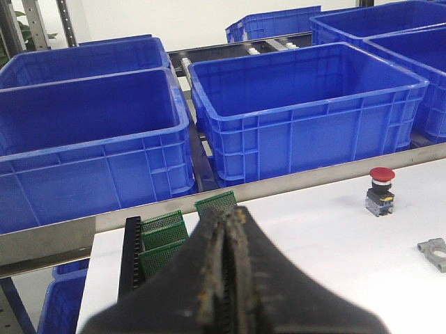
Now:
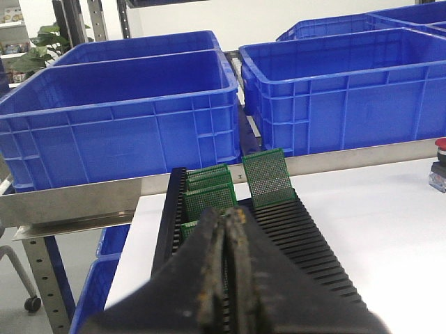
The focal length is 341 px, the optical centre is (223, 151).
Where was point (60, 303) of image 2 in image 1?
[19, 332]
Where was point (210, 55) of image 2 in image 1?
[159, 73]
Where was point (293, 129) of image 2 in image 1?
[244, 159]
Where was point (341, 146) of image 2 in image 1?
[288, 169]
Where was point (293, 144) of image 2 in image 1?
[244, 171]
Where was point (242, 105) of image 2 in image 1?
[194, 122]
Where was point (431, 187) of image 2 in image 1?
[367, 211]
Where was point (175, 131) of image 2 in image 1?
[127, 169]
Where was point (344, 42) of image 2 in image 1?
[289, 57]
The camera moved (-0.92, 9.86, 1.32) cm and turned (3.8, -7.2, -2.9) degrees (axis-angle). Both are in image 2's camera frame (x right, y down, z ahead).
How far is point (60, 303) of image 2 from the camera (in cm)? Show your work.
In image 1: (19, 332)
Lens distortion: small
Corrected for the turn = (19, 332) rotated by (-3.8, 7.2, 2.9) degrees = (58, 339)
Shift in y = 339 - 303 = 36 px
Pixels from centre = 339 - 151 = 188 px
Depth = (focal length * move down - pixels from centre * move ahead) / shift = (341 * 9.86 - 188 * 1.32) / 36 = (3362.26 - 248.16) / 36 = 3114.1 / 36 = 86.5 cm
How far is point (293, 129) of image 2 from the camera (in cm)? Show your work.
In image 1: (244, 159)
Lens distortion: small
Corrected for the turn = (244, 159) rotated by (-3.8, 7.2, 2.9) degrees = (287, 184)
Shift in y = 184 - 129 = 55 px
Pixels from centre = 184 - 151 = 33 px
Depth = (focal length * move down - pixels from centre * move ahead) / shift = (341 * 9.86 - 33 * 1.32) / 55 = (3362.26 - 43.56) / 55 = 3318.7 / 55 = 60.3 cm
